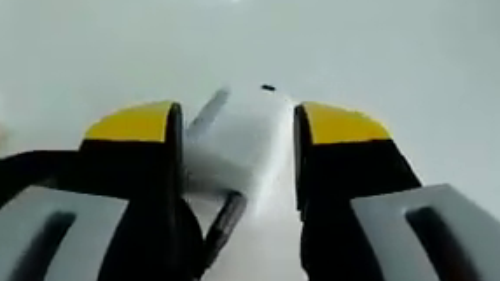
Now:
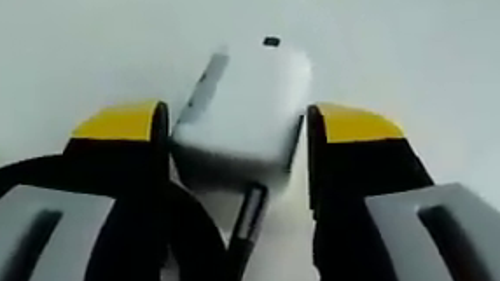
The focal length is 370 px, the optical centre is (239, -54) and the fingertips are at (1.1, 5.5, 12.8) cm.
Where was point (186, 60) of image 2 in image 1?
[191, 92]
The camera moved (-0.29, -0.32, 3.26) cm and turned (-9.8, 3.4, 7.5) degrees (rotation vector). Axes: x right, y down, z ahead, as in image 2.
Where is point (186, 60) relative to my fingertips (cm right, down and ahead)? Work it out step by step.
Same point in image 1: (191, 92)
Lens distortion: too large to triangulate
Estimated depth ≈ 17.7 cm
Right of the camera ≈ -2.7 cm
Down from the camera ≈ 5.7 cm
Offset = (right, down, depth) − fingertips = (-2.7, 5.7, 17.7) − (1.1, 5.5, 12.8) = (-3.8, 0.2, 4.9) cm
Between the fingers? no
